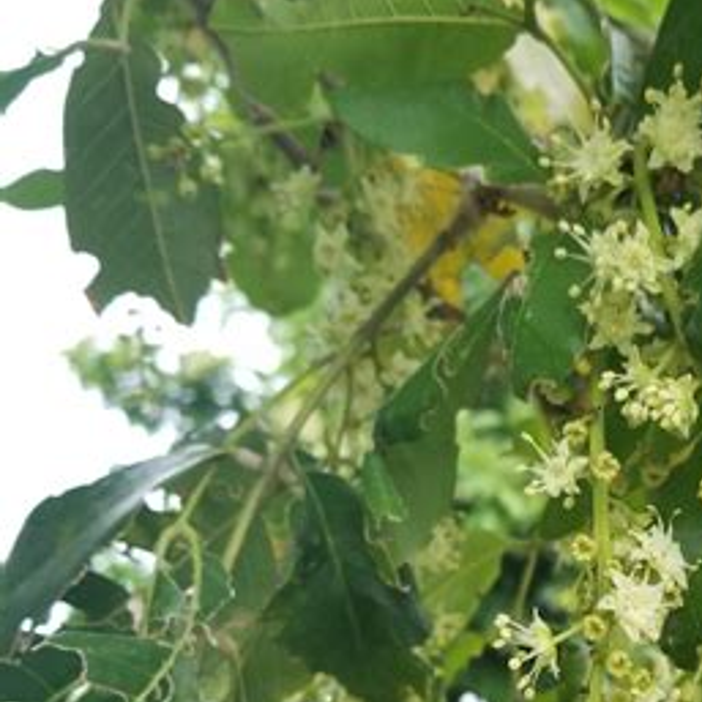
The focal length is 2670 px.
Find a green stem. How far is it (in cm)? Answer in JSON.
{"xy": [342, 367], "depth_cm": 78.6}
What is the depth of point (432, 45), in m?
0.699
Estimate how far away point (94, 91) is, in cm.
84.4
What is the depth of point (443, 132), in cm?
67.3
